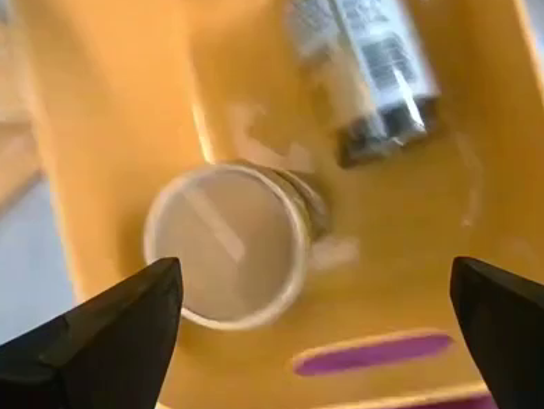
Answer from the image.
The tan cylinder near x=231, y=263 lies, in relation to the small labelled jar near x=363, y=43, on the left side of it in the image.
The vertical direction in the picture that takes the small labelled jar near x=363, y=43 to the tan cylinder near x=231, y=263 is down.
